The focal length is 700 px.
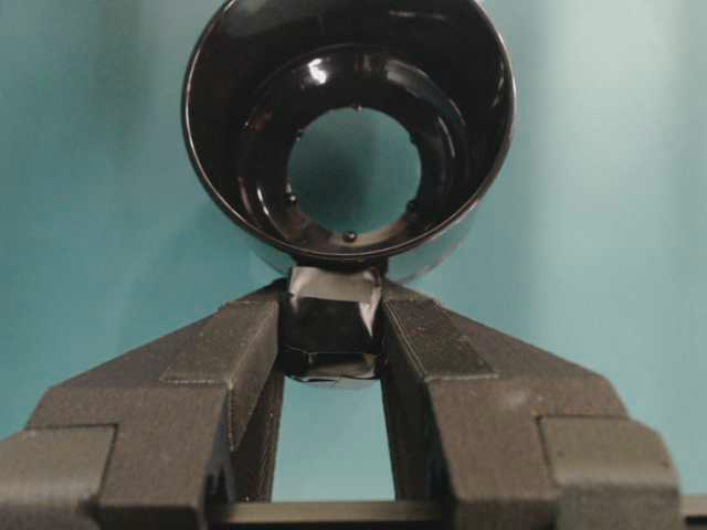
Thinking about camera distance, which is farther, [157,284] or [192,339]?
[157,284]

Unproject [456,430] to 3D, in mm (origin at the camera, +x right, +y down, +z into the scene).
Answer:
(13, 20, 81)

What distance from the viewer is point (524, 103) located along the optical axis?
0.231 meters

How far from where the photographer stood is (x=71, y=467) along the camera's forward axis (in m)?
0.072

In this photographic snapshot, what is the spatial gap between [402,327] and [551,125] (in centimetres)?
13.5

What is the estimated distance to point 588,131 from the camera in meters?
0.230

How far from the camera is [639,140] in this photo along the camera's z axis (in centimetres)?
22.9

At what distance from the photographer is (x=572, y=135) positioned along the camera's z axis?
0.229 m

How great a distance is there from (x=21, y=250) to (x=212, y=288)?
0.062 meters

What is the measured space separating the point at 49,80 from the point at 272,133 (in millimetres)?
98

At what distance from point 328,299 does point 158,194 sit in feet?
0.371

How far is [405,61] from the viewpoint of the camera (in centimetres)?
17.1

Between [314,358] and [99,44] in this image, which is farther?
[99,44]

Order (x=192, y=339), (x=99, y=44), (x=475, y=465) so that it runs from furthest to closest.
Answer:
(x=99, y=44) > (x=192, y=339) > (x=475, y=465)

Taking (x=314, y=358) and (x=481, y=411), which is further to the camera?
(x=314, y=358)

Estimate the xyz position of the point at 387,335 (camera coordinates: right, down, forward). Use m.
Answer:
(0.009, 0.014, 0.129)

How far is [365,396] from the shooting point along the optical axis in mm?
214

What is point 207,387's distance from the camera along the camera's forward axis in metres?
0.090

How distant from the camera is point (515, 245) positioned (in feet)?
0.732

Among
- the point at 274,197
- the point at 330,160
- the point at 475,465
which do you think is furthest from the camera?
the point at 330,160

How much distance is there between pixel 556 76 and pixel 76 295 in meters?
0.170

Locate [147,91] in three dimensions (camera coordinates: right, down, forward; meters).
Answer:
(-0.063, -0.055, 0.230)

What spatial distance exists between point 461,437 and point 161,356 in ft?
0.158
